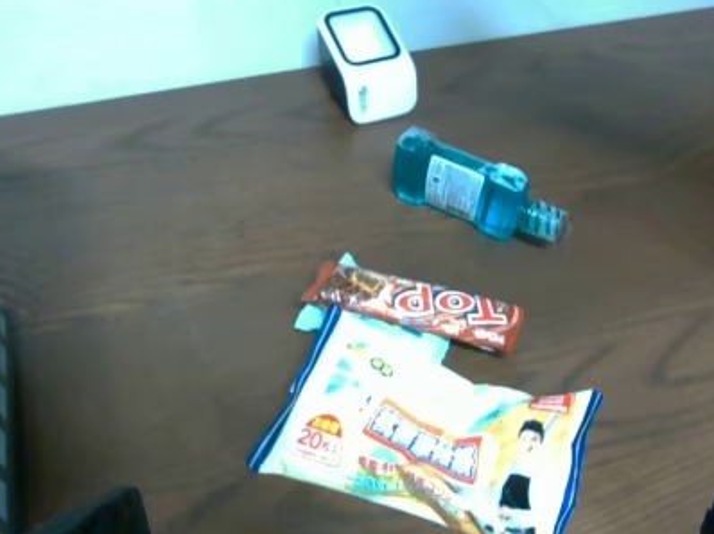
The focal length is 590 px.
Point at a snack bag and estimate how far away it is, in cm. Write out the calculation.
Position in the image: (458, 450)
Edge pixels: (298, 378), (574, 493)
Size in the image = sqrt((574 - 298)^2 + (493 - 378)^2) = 299 px
Actual size: about 21.0 cm
Depth = focal length * actual size / size in the image = 590 * 21.0 / 299 = 41.4 cm
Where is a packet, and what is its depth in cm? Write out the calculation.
Position in the image: (454, 314)
Edge pixels: (316, 278), (517, 331)
Size in the image = sqrt((517 - 316)^2 + (331 - 278)^2) = 208 px
Actual size: about 17.9 cm
Depth = focal length * actual size / size in the image = 590 * 17.9 / 208 = 50.8 cm
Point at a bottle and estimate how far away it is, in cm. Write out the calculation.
Position in the image: (445, 180)
Edge pixels: (395, 157), (568, 229)
Size in the image = sqrt((568 - 395)^2 + (229 - 157)^2) = 187 px
Actual size: about 18.2 cm
Depth = focal length * actual size / size in the image = 590 * 18.2 / 187 = 57.4 cm
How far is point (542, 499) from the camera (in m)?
0.383
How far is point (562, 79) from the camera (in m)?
0.782
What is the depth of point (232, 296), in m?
0.514
